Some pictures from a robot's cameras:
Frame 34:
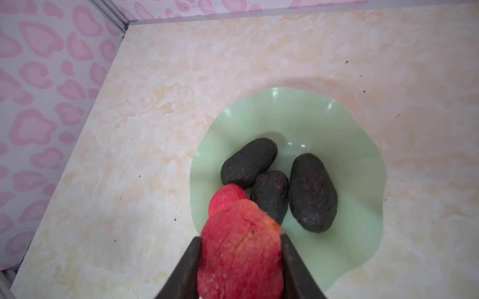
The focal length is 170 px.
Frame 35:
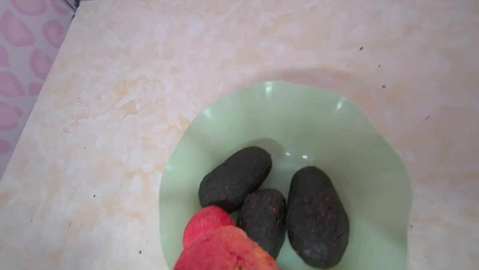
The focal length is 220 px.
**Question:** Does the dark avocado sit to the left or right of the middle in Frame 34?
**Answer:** right

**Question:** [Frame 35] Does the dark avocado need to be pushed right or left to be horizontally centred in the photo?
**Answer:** left

